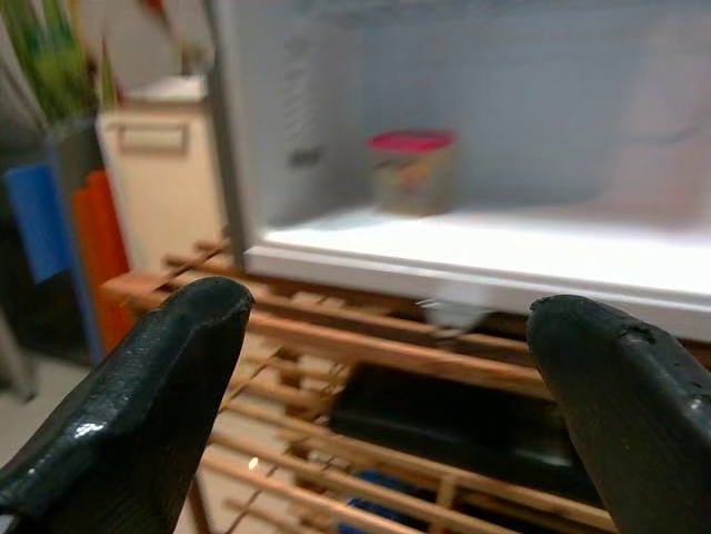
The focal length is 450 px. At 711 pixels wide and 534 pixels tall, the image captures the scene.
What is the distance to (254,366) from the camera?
0.63 metres

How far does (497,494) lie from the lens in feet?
1.33

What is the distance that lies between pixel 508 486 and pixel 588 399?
1.240 feet

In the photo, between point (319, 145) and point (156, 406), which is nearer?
point (156, 406)

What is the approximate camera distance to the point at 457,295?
329 mm

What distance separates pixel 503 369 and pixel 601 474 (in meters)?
0.20

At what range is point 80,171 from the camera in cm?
95.7

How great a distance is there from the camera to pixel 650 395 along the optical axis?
0.06m

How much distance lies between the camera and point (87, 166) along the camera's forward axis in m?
0.97

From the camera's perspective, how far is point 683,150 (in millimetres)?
386

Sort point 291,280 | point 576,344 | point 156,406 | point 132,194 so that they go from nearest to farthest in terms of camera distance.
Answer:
point 156,406 → point 576,344 → point 291,280 → point 132,194

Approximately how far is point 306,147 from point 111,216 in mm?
785

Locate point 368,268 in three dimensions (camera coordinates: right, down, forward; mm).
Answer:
(10, 6, 357)

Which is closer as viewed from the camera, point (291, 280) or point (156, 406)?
point (156, 406)

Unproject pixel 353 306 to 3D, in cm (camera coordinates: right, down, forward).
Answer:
(-0.2, 3.8, 38.1)

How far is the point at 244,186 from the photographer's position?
0.37 metres

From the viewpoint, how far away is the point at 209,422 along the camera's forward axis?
3.17 inches

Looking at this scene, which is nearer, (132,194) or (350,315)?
(350,315)

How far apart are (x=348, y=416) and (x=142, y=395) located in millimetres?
428

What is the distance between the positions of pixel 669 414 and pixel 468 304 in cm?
26.9

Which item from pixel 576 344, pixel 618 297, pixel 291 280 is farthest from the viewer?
pixel 291 280

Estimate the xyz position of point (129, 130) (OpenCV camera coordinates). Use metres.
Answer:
(-0.463, -0.267, 0.919)

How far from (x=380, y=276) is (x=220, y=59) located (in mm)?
203
